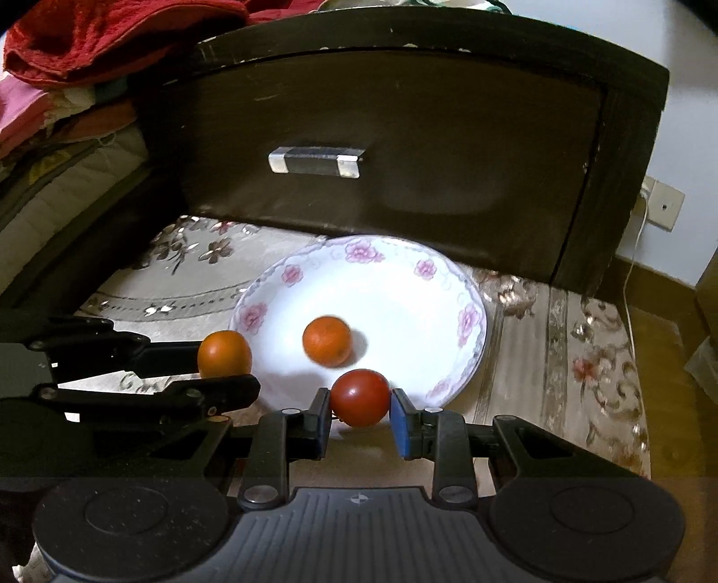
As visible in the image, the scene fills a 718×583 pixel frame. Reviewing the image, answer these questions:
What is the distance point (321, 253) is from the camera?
28.9 centimetres

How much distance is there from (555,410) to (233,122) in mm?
381

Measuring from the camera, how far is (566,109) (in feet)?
0.54

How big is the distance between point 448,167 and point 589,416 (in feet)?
0.71

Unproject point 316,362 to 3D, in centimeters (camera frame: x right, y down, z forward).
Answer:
(-3.2, 3.2, 22.8)

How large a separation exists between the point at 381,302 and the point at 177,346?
0.16 metres

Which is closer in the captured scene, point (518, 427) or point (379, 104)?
point (518, 427)

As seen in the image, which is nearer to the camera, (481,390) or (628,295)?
(481,390)

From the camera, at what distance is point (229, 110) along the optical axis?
0.27 m

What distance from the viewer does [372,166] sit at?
265 millimetres

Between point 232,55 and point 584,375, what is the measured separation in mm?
405

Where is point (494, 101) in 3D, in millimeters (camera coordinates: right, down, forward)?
(94, -153, 186)

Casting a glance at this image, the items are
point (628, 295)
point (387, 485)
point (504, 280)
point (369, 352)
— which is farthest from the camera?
point (628, 295)

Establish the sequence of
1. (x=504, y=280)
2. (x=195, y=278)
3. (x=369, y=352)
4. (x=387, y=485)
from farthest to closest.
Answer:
(x=195, y=278)
(x=504, y=280)
(x=369, y=352)
(x=387, y=485)

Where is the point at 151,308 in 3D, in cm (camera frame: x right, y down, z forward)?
(-21.9, -0.8, 29.6)

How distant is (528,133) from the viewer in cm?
19.2

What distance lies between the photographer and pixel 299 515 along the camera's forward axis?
49 millimetres

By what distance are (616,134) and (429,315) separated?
0.20m

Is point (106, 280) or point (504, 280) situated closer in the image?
point (504, 280)

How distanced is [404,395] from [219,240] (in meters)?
0.32

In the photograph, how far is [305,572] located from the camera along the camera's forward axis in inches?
1.43

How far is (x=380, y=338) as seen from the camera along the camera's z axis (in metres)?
0.25

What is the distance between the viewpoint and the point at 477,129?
8.17 inches
